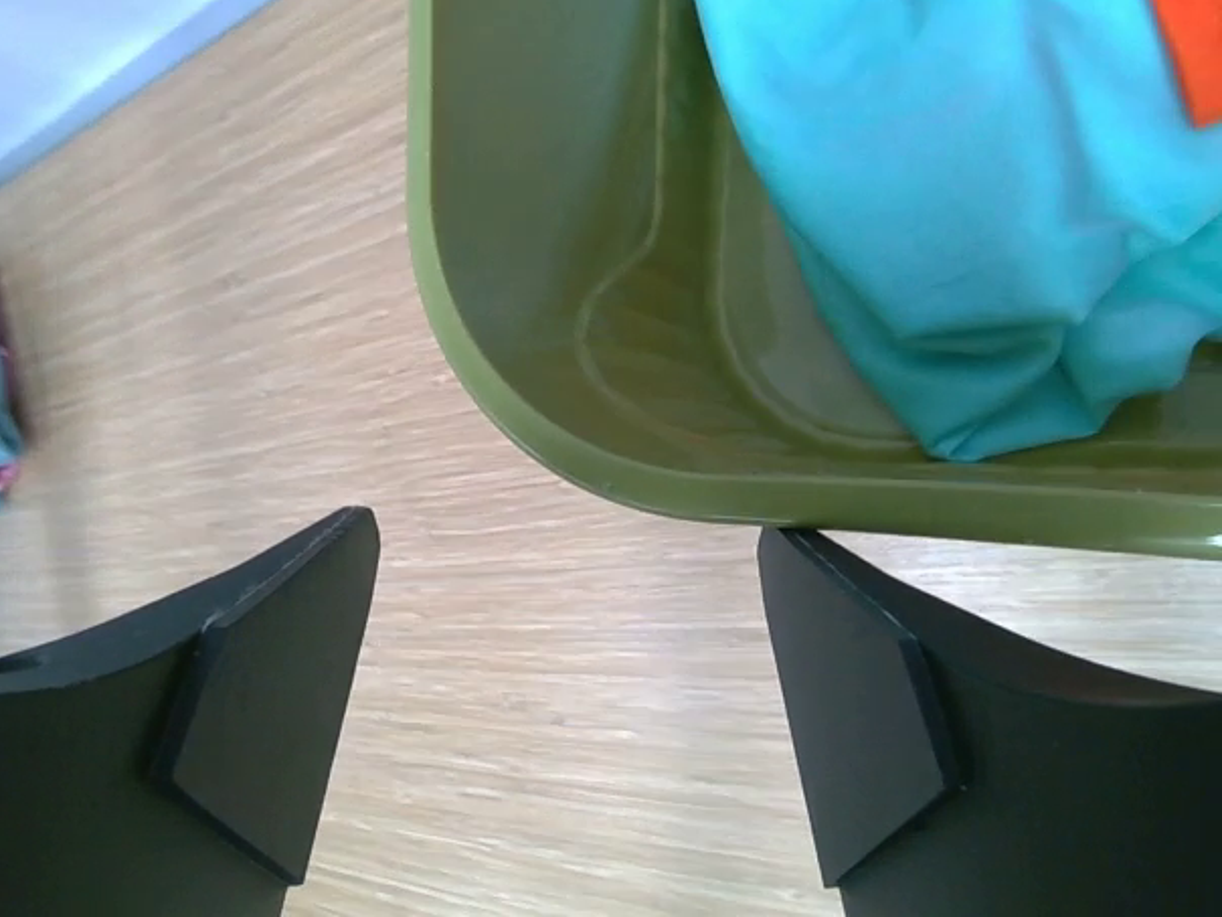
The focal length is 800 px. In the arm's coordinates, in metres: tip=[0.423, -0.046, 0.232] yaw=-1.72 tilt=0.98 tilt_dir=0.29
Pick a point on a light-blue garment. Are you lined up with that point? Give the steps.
Light-blue garment: at (986, 167)
Going straight down, the gripper lands at: (844, 466)
Offset right in the image ≈ 0.058 m
Offset up in the image ≈ 0.100 m
Image right, in the arm's axes = (cos(yaw), sin(yaw)) = (cos(-1.72), sin(-1.72)) = (-0.149, -0.989)
Image up, in the arm's axes = (-sin(yaw), cos(yaw)) = (0.989, -0.149)
Move = offset right · image right + offset up · image up = 0.058 · (-0.149, -0.989) + 0.100 · (0.989, -0.149) = (0.090, -0.072) m
Goal = tip + move = (0.423, -0.046) + (0.090, -0.072) = (0.513, -0.118) m
Distance to move = √(0.090² + (-0.072)²) = 0.115 m
Lined up (within 0.02 m)? 0.115 ≥ 0.02, so no
